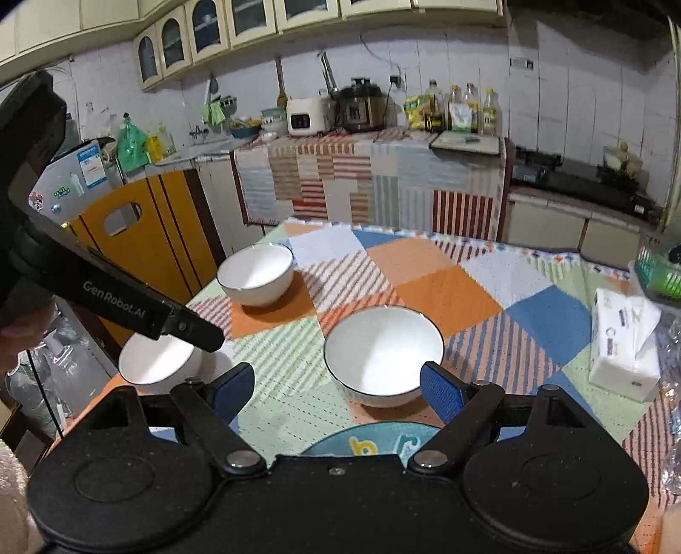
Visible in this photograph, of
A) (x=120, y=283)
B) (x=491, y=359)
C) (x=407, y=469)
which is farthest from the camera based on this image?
(x=491, y=359)

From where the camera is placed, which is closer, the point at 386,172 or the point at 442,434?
the point at 442,434

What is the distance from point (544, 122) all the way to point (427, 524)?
5.575ft

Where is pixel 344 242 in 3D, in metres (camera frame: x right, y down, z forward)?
(0.017, -0.101, 0.595)

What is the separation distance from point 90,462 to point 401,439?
245 millimetres

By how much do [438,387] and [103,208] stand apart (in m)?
0.69

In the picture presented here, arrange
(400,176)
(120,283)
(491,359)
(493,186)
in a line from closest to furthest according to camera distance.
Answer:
(120,283), (491,359), (493,186), (400,176)

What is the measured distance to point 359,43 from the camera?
1.27 m

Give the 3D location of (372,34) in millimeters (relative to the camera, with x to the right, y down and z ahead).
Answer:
(187, -1341, 1212)

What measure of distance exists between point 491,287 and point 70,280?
48.5cm

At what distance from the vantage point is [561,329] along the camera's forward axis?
13.77 inches

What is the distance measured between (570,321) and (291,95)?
186.4cm

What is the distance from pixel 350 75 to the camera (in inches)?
55.64

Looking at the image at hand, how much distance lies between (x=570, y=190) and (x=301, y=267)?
3.721ft

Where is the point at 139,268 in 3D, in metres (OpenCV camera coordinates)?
(-0.431, -0.062, 0.601)

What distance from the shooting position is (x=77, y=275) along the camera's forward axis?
10.4cm

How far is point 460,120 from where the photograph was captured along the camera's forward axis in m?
1.25

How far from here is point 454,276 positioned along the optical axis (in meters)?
0.47

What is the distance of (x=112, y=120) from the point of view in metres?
1.61

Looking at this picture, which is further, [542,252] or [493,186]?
[493,186]

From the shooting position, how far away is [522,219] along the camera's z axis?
109.0 centimetres

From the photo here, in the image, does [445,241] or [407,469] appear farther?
[445,241]

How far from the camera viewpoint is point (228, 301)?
0.50 metres
